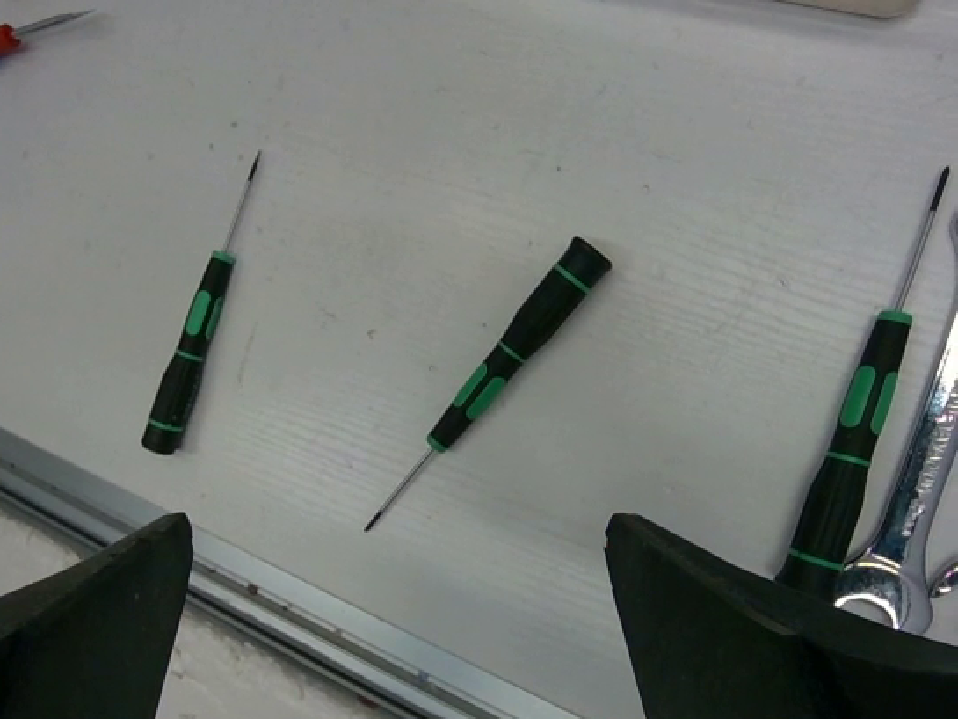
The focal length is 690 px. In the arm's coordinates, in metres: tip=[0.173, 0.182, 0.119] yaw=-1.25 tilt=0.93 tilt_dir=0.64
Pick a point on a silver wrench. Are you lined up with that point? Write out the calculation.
Silver wrench: pixel (909, 501)
Going straight down, the gripper lands at: (529, 491)
Offset right in the picture ≈ 0.127 m
Offset up in the picture ≈ -0.001 m
Picture right, in the arm's axes = (cos(yaw), sin(yaw)) = (cos(-1.25), sin(-1.25)) = (0.315, -0.949)
Picture up, in the arm's axes = (-sin(yaw), cos(yaw)) = (0.949, 0.315)
Move = offset right × picture right + offset up × picture up = 0.127 × (0.315, -0.949) + (-0.001) × (0.949, 0.315) = (0.039, -0.121) m
New position = tip + move = (0.173, 0.182) + (0.039, -0.121) = (0.212, 0.061) m
Length of the move = √(0.039² + (-0.121)²) = 0.127 m
Lined up (within 0.02 m)? 0.127 ≥ 0.02, so no
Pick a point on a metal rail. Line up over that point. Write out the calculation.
Metal rail: pixel (361, 616)
Going straight down, the gripper lands at: (529, 491)
Offset right in the picture ≈ -0.073 m
Offset up in the picture ≈ -0.056 m
Picture right, in the arm's axes = (cos(yaw), sin(yaw)) = (cos(-1.25), sin(-1.25)) = (0.315, -0.949)
Picture up, in the arm's axes = (-sin(yaw), cos(yaw)) = (0.949, 0.315)
Move = offset right × picture right + offset up × picture up = -0.073 × (0.315, -0.949) + (-0.056) × (0.949, 0.315) = (-0.076, 0.052) m
New position = tip + move = (0.173, 0.182) + (-0.076, 0.052) = (0.097, 0.234) m
Length of the move = √((-0.076)² + 0.052²) = 0.092 m
Lined up already (within 0.02 m)? 0.092 ≥ 0.02, so no
